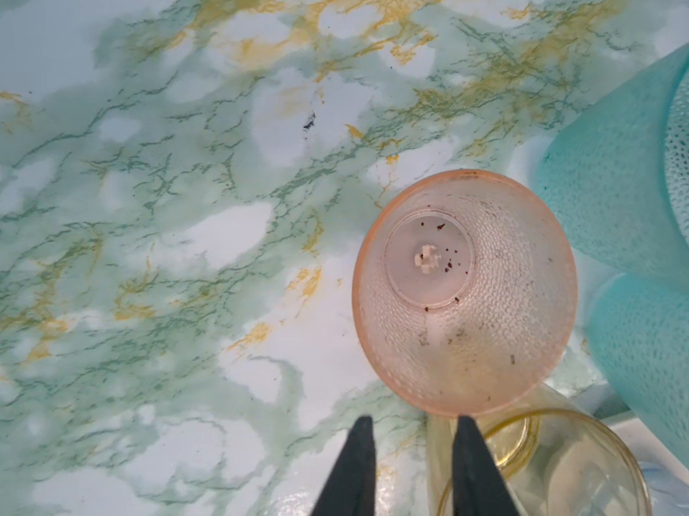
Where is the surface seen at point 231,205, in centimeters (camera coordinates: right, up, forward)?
(-5.1, 2.5, 21.8)

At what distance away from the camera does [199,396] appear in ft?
0.751

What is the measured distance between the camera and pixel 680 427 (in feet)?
0.475

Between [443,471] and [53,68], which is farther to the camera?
[53,68]

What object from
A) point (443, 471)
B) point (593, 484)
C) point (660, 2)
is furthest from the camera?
point (660, 2)

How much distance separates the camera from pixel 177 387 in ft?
0.750

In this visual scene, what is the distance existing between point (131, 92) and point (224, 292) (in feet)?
0.317

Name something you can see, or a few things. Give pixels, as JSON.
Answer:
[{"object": "pink glass", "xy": [464, 290]}]

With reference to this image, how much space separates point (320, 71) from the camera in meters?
0.209

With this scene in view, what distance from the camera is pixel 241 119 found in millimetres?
213

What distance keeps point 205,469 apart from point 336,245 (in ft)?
0.371

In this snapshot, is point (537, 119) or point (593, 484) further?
point (537, 119)

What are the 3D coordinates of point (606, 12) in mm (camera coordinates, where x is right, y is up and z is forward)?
(137, 120, 201)

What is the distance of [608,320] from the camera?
0.643ft

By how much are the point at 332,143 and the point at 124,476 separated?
0.557 feet

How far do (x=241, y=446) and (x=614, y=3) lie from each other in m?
0.279

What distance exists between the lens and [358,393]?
22.7 cm

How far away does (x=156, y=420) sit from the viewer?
9.07 inches
